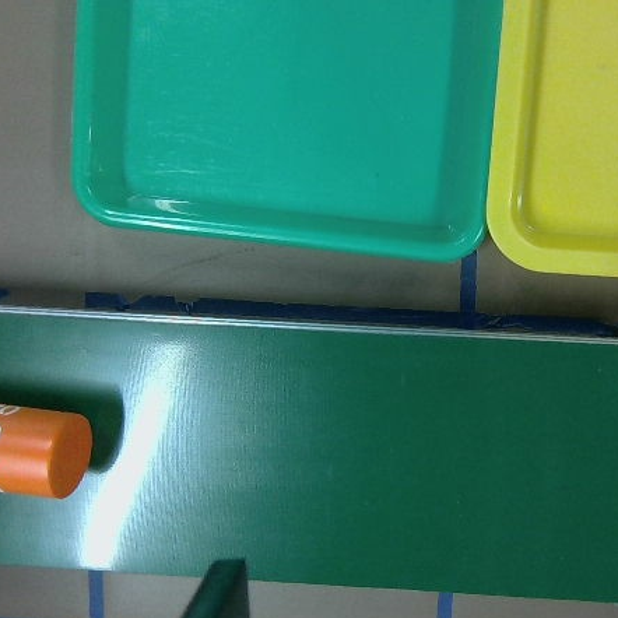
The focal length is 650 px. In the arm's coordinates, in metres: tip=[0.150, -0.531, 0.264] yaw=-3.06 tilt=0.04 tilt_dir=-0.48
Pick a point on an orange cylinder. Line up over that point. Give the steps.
Orange cylinder: pixel (0, 448)
Going straight down, the gripper lands at: (429, 411)
Gap right in the image ≈ -0.216 m
Gap up in the image ≈ -0.008 m
Image right, in the arm's axes = (cos(yaw), sin(yaw)) = (cos(-3.06), sin(-3.06)) = (-0.997, -0.082)
Image up, in the arm's axes = (-sin(yaw), cos(yaw)) = (0.082, -0.997)
Move = gap right · image right + gap up · image up = -0.216 · (-0.997, -0.082) + (-0.008) · (0.082, -0.997) = (0.215, 0.026) m
Target = tip + move = (0.150, -0.531) + (0.215, 0.026) = (0.365, -0.505) m
Distance to move = √(0.215² + 0.026²) = 0.217 m
Already lined up (within 0.02 m)? 0.217 ≥ 0.02, so no
